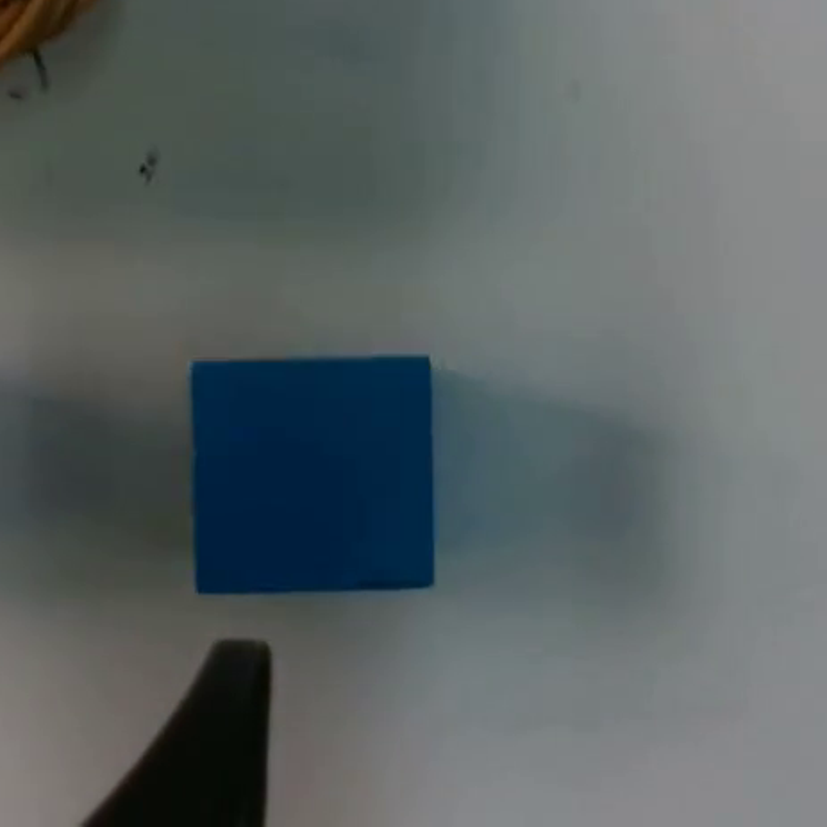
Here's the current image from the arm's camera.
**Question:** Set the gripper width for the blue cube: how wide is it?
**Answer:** 4.9 centimetres.

